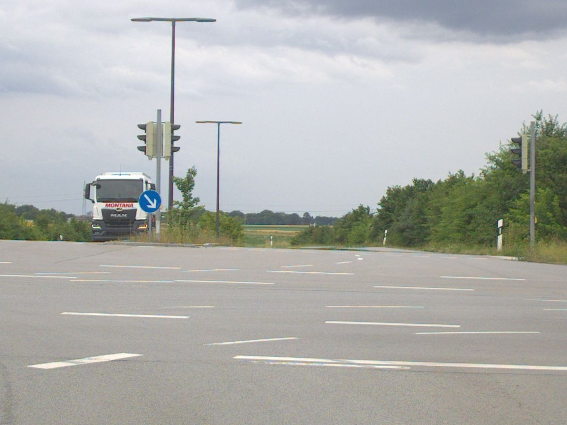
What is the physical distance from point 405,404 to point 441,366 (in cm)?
235

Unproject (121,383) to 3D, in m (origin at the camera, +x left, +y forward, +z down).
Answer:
(1.22, 12.23, 1.28)

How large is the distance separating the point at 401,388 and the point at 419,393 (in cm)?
30

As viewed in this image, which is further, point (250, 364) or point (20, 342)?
point (20, 342)

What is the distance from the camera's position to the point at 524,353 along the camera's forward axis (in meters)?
15.3

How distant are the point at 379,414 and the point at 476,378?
2417 mm

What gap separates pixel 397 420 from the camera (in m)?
10.9

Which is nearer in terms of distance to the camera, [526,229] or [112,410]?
[112,410]

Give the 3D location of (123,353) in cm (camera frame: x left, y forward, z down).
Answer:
(141, 1435, 124)

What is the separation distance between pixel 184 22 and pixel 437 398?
37.6 meters

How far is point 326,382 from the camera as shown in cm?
1269

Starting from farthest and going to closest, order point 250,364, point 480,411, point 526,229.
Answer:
point 526,229 > point 250,364 > point 480,411

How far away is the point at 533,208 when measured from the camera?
4931cm

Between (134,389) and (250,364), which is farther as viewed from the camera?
(250,364)

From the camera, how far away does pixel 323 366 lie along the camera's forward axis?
13755 mm

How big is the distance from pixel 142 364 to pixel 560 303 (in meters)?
9.87

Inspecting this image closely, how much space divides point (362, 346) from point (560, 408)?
400cm

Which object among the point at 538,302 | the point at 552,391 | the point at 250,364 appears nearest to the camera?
the point at 552,391

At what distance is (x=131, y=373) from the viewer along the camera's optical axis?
12949 millimetres

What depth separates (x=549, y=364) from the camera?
1444 cm

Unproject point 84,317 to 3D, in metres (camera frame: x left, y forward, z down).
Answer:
(2.18, 17.76, 1.14)

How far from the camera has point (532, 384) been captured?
1297 centimetres

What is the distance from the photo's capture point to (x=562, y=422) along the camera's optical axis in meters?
11.0
